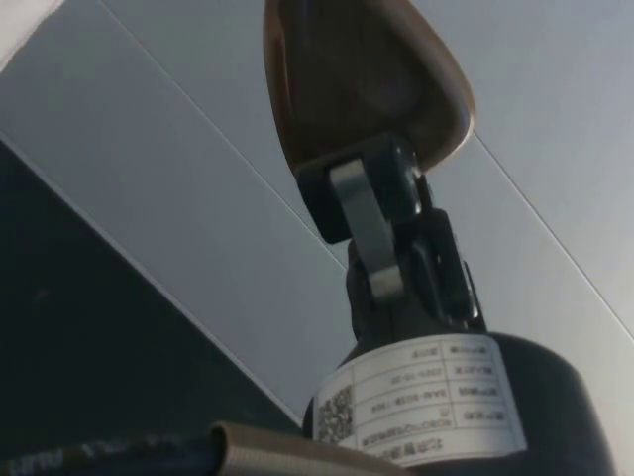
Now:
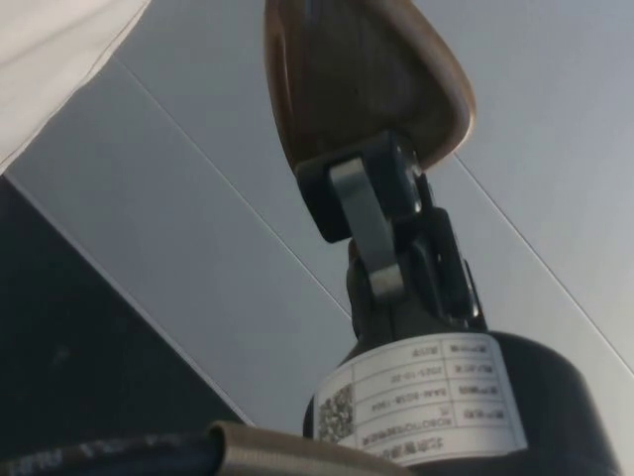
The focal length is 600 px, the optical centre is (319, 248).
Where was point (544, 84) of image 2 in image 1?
[526, 32]
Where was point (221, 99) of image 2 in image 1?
[192, 51]
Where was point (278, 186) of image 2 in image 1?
[255, 142]
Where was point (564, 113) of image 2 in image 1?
[546, 62]
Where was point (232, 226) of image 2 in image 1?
[208, 184]
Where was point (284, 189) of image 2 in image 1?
[261, 145]
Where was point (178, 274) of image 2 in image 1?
[155, 233]
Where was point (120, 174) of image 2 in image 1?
[88, 131]
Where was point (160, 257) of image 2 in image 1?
[136, 217]
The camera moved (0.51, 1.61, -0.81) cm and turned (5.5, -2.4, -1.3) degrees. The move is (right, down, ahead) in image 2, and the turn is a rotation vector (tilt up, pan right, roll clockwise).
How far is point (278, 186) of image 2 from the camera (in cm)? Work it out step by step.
Same point in image 1: (255, 142)
Lens distortion: small
Corrected for the turn = (255, 142) rotated by (-5.5, 2.4, 1.3) degrees = (283, 200)
Shift in y = 200 - 186 = 14 px
Pixels from centre = 200 - 248 = -48 px
Depth = (focal length * move down - pixels from centre * move ahead) / shift = (600 * 1.61 - (-48) * (-0.81)) / 14 = (966 - 38.88) / 14 = 927.12 / 14 = 66.2 cm
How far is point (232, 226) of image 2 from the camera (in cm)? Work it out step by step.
Same point in image 1: (208, 184)
Lens distortion: small
Corrected for the turn = (208, 184) rotated by (-5.5, 2.4, 1.3) degrees = (235, 240)
Shift in y = 240 - 226 = 14 px
Pixels from centre = 240 - 248 = -8 px
Depth = (focal length * move down - pixels from centre * move ahead) / shift = (600 * 1.61 - (-8) * (-0.81)) / 14 = (966 - 6.48) / 14 = 959.52 / 14 = 68.5 cm
